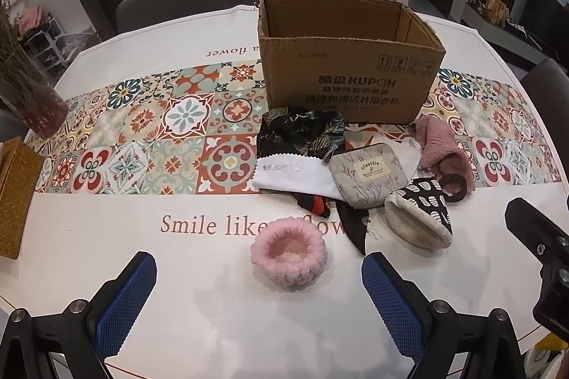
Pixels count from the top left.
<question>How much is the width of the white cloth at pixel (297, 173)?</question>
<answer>46 mm</answer>
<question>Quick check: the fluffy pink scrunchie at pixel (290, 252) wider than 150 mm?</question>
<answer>no</answer>
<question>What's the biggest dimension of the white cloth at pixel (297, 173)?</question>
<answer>98 mm</answer>
